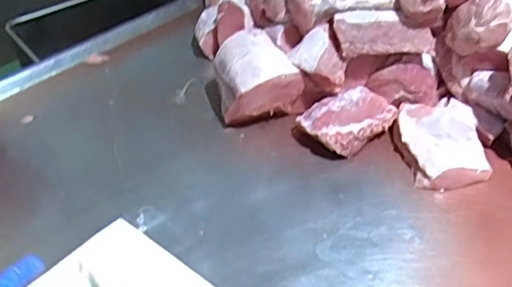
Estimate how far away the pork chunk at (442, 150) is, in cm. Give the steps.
Edge pixels: (393, 143), (481, 143)
True size ~ 15.4 cm
Apparent size = 481 - 393 = 88 px
Focal length ~ 540 px
Depth = focal length * true size / apparent size = 540 * 15.4 / 88 = 94.5 cm
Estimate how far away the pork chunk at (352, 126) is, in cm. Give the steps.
Edge pixels: (295, 125), (397, 109)
True size ~ 19.1 cm
Apparent size = sqrt((397 - 295)**2 + (125 - 109)**2) = 103 px
Depth = focal length * true size / apparent size = 540 * 19.1 / 103 = 100.1 cm
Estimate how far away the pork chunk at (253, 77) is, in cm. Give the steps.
Edge pixels: (245, 29), (270, 114)
True size ~ 17.4 cm
Apparent size = sqrt((270 - 245)**2 + (114 - 29)**2) = 89 px
Depth = focal length * true size / apparent size = 540 * 17.4 / 89 = 105.6 cm
